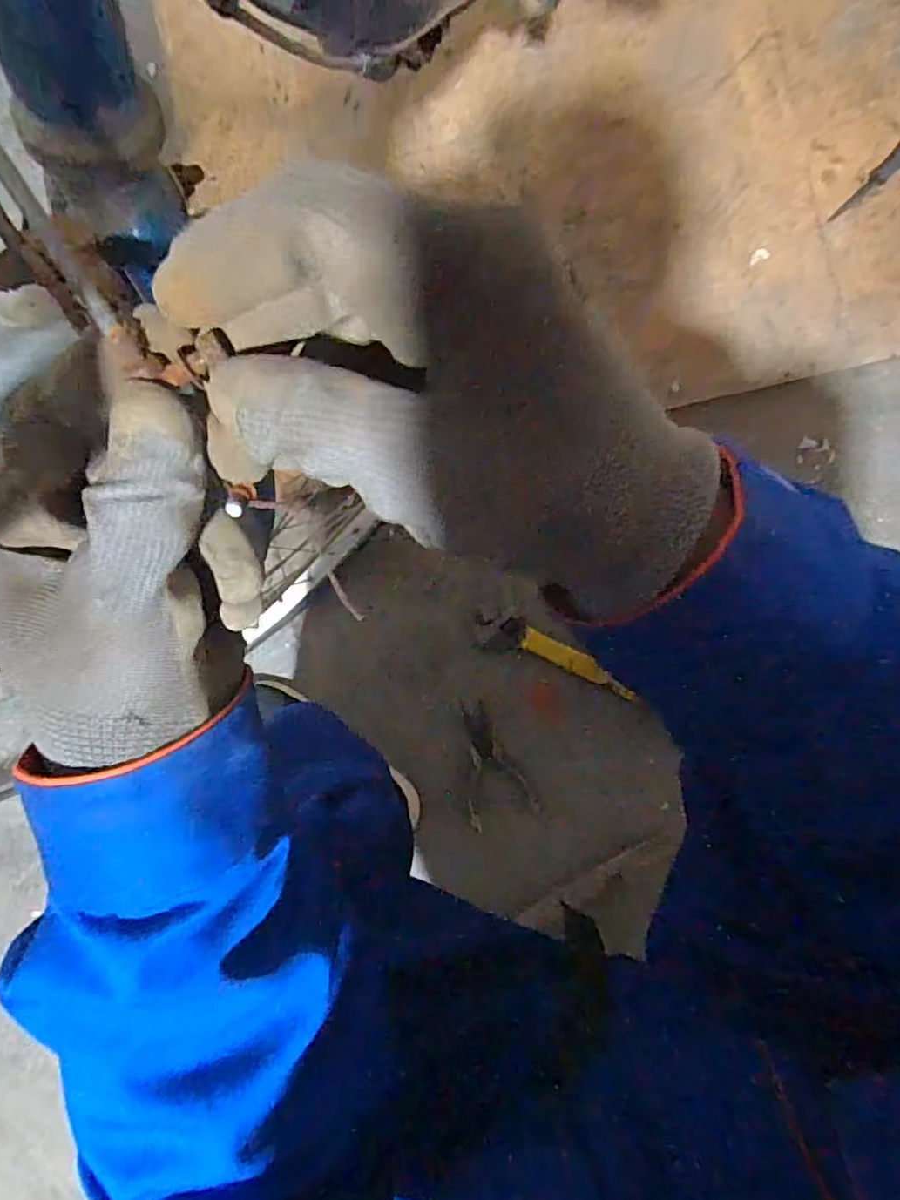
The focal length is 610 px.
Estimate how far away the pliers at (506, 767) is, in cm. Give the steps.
Edges: (462, 703), (537, 812)
Actual size across the line of sight ≈ 16.8 cm
Apparent size = √((537 - 462)² + (812 - 703)²) = 132 px
Depth = focal length × actual size / apparent size = 610 × 16.8 / 132 = 77.6 cm
